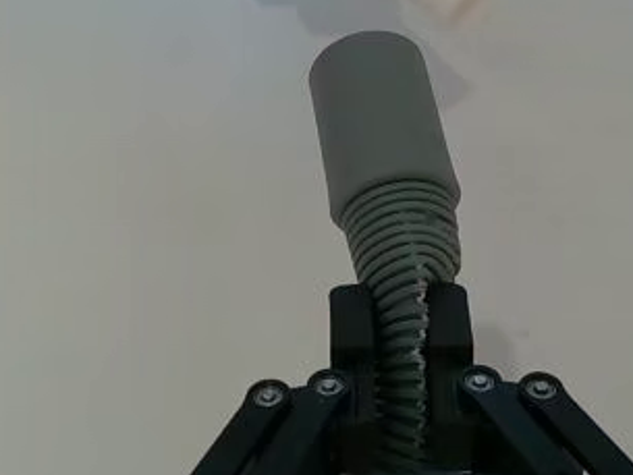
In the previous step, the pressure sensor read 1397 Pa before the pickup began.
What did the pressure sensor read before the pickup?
1397 Pa
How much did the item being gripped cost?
Can't tell from the photo
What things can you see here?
A grey ribbed hose with a smooth end, black gripper fingers, a pale surface
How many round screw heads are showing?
Four
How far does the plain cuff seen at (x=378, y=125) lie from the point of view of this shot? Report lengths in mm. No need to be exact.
The depth is 179 mm.
